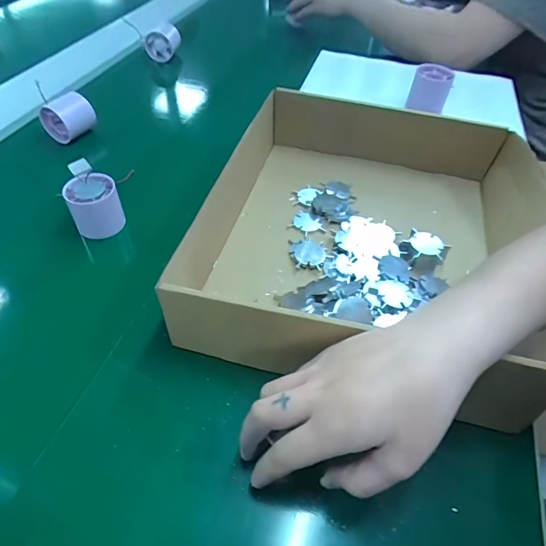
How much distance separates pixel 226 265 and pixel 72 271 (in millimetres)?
411

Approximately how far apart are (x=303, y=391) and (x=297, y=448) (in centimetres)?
3.3

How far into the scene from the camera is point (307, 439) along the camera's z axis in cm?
23.9

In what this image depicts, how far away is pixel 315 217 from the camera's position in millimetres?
484

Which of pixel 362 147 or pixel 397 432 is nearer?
pixel 397 432

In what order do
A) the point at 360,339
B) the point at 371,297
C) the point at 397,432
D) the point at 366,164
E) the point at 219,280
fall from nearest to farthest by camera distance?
the point at 397,432 → the point at 360,339 → the point at 371,297 → the point at 219,280 → the point at 366,164

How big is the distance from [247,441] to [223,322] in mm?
88

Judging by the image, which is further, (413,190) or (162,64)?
(162,64)

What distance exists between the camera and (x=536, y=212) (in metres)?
0.583

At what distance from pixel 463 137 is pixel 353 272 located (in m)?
0.244

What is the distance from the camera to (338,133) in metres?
0.530

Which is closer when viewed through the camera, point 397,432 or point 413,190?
point 397,432

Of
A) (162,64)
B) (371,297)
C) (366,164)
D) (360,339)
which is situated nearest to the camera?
(360,339)

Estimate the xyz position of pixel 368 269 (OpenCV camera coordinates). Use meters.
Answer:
(0.096, -0.004, 0.412)

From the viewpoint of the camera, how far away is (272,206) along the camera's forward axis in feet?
1.593

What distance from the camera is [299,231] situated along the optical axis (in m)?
0.464

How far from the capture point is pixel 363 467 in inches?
9.41

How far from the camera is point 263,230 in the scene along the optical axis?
0.470 metres

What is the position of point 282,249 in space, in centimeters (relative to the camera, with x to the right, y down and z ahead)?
(1.1, -2.6, 45.2)

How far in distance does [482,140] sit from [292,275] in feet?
0.991

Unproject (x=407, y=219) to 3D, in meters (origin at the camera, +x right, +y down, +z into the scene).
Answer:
(0.198, -0.078, 0.601)

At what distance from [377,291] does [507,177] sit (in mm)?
289

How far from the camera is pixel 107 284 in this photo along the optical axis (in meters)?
0.783
